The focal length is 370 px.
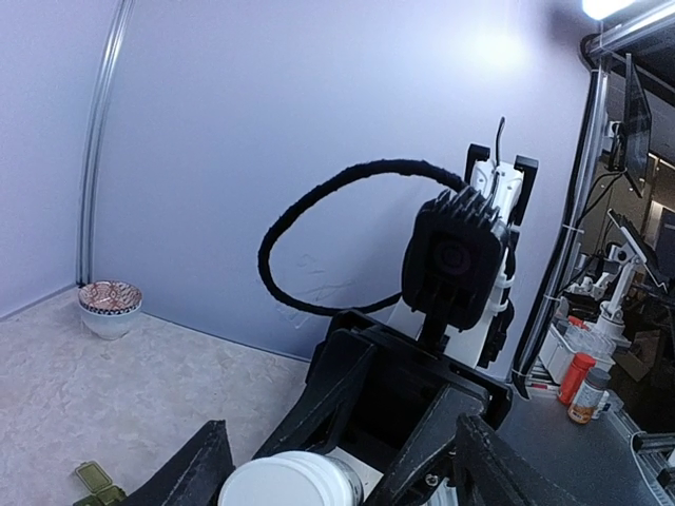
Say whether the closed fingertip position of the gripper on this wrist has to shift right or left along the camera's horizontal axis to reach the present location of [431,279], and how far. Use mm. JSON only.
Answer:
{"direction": "right", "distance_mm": 35}

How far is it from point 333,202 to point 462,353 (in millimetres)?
546

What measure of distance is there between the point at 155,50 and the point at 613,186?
98.2 cm

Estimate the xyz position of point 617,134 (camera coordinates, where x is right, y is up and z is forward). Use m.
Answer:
(0.457, 0.195, 0.470)

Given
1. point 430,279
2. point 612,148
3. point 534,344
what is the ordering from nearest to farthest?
1. point 430,279
2. point 612,148
3. point 534,344

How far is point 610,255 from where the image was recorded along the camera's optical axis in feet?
2.218

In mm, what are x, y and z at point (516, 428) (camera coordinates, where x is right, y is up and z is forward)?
(313, -308, 556)

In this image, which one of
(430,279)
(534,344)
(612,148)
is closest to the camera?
(430,279)

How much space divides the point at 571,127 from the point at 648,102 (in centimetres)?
17.3

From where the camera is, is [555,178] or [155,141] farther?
[155,141]

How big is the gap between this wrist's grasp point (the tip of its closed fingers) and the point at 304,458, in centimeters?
1.3

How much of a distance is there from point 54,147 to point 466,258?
795 millimetres

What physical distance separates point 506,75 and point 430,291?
2.115ft

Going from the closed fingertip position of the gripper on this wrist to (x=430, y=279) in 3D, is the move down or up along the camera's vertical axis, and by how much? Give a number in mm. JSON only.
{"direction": "up", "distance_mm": 41}

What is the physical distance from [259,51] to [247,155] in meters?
0.209

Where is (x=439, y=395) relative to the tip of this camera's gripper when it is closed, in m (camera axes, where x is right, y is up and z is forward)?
(0.039, -0.006, 0.044)

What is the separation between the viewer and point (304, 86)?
64.4cm

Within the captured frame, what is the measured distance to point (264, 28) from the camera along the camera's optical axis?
2.048 ft

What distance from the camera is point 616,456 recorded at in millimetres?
475

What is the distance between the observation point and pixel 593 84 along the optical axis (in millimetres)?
576

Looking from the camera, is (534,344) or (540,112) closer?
(540,112)

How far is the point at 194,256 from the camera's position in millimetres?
735

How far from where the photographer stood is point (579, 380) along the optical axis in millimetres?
628

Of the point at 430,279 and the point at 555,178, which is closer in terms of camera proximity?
the point at 430,279

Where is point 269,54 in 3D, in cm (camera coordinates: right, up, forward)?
(-13.2, 38.1, 63.5)

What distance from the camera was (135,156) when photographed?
0.702 metres

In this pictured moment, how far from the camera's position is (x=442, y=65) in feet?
2.009
